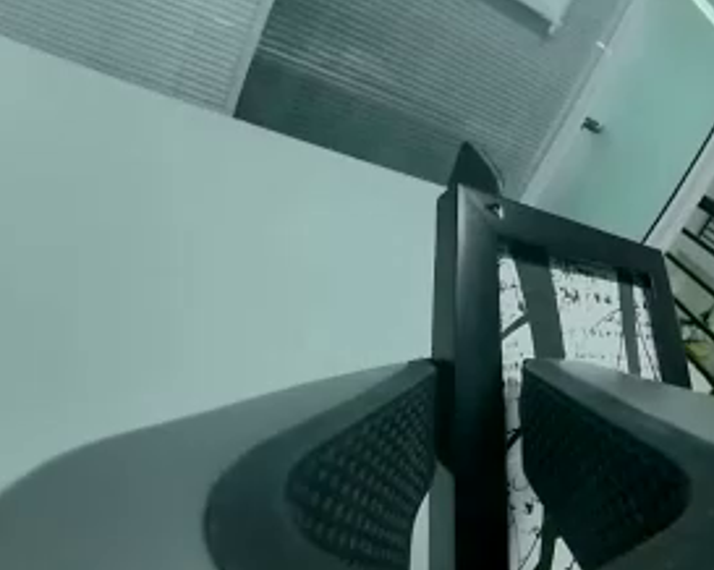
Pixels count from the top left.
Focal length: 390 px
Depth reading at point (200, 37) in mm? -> It's about 1028 millimetres away.
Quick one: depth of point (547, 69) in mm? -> I'd estimate 1142 millimetres.
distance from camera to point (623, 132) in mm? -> It's 1821 millimetres away.
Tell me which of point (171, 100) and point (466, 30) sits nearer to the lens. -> Point (171, 100), by the look of it.
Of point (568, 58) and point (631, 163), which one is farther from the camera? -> My answer is point (631, 163).
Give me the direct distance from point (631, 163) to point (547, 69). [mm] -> My estimate is 1119 millimetres.
